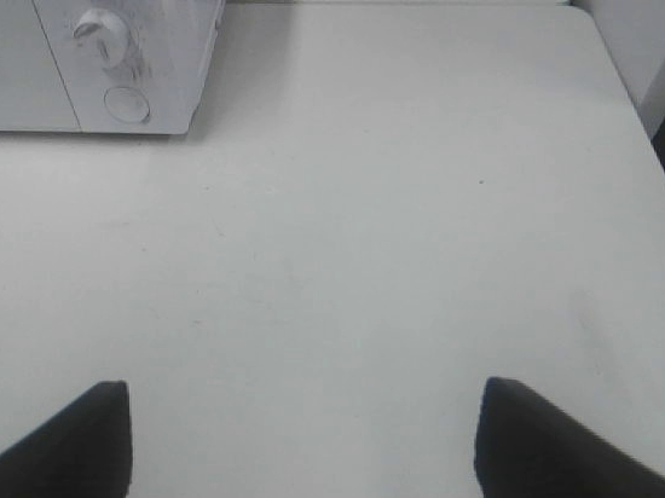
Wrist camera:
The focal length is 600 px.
- Lateral offset direction of the round recessed button @ 127,105 relative to the TCP: left or right?
- Confirmed: left.
- Project the fingertip-to-round recessed button @ 127,105 vector onto the approach axis: how long is it? Measure in meters.
- Still 0.413 m.
